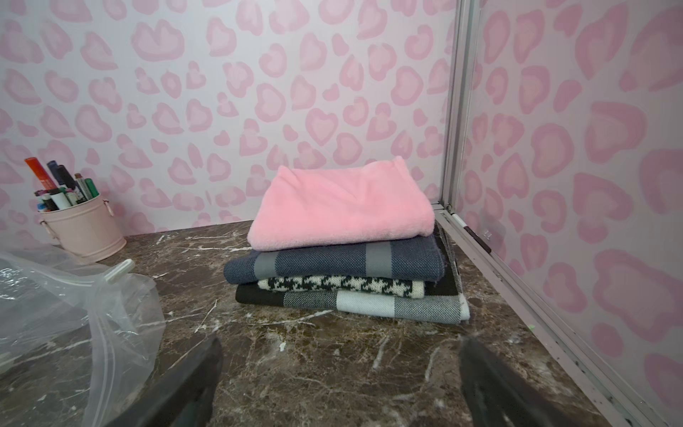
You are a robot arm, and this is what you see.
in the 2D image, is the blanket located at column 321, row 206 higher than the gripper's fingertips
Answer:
yes
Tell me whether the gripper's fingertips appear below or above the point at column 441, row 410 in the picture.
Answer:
above
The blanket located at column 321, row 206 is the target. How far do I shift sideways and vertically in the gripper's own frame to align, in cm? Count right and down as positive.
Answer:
[-2.6, 5.0]
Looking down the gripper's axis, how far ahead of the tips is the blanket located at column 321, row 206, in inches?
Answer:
9.2
